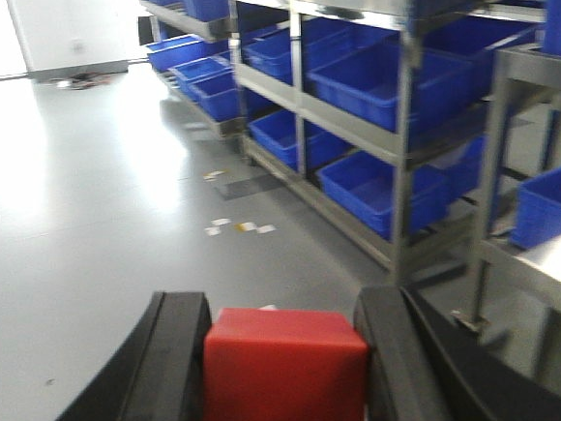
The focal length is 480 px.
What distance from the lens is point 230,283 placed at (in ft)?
5.791

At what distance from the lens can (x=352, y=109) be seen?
1.585 meters

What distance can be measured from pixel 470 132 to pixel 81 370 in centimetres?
139.2

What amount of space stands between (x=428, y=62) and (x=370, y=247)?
66.2 centimetres

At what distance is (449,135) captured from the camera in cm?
147.7

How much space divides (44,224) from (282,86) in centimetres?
125.9

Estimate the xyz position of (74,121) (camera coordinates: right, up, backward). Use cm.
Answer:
(-150.7, 65.6, -350.9)

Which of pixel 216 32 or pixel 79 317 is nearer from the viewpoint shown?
pixel 79 317

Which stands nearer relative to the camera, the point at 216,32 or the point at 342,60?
the point at 342,60

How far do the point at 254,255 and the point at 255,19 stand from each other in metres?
1.249

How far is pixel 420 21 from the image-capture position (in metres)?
1.238

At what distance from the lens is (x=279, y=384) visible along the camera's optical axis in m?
0.099

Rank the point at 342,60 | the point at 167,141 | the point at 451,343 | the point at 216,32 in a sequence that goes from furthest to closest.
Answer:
the point at 167,141 > the point at 216,32 > the point at 342,60 > the point at 451,343

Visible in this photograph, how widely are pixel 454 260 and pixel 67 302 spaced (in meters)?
1.414

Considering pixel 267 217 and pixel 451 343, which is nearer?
pixel 451 343

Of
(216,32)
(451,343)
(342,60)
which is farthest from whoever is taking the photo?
(216,32)

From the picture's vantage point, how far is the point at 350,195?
5.629 ft

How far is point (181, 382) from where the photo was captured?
0.271ft

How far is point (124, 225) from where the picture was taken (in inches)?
85.06

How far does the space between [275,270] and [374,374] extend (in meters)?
1.732

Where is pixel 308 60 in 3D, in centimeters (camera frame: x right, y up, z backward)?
(12.0, 64.8, -204.1)

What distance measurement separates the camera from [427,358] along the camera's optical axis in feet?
0.299

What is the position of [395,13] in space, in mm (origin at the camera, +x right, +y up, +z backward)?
(311, 536, -1283)
